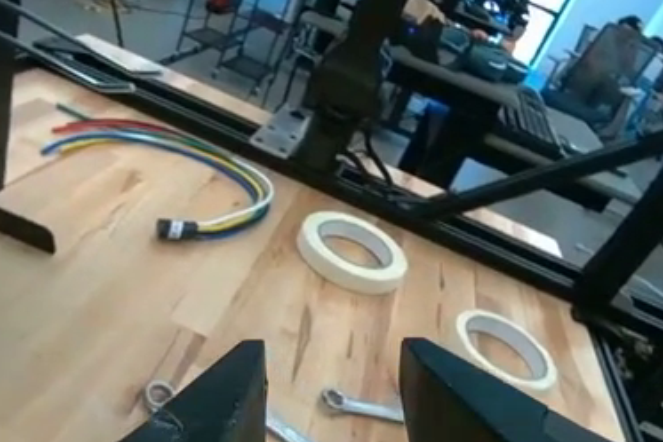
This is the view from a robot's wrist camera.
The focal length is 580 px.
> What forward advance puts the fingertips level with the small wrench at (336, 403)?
Roughly 25.9 cm.
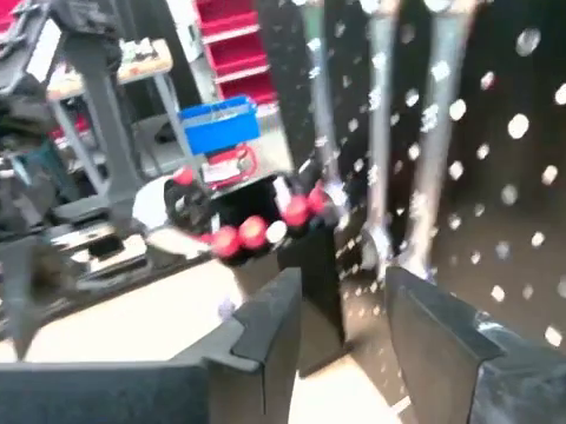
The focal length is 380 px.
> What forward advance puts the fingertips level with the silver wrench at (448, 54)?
Roughly 4.6 cm.
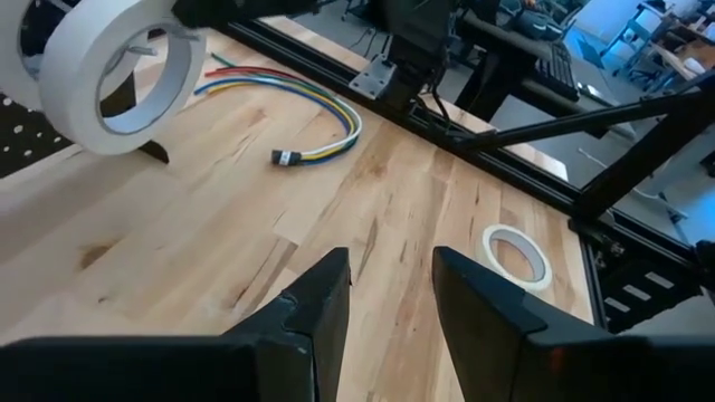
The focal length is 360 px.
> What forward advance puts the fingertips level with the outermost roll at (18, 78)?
Roughly 12.0 cm.
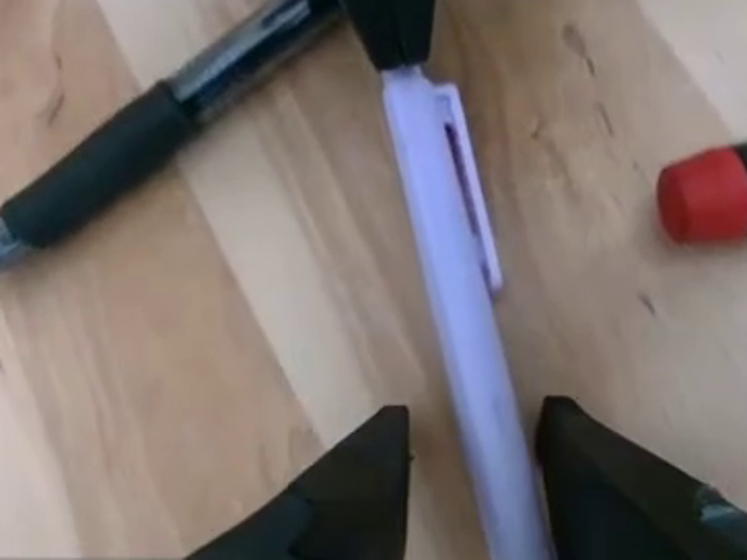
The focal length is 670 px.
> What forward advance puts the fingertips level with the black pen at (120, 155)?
Roughly 1.6 cm.
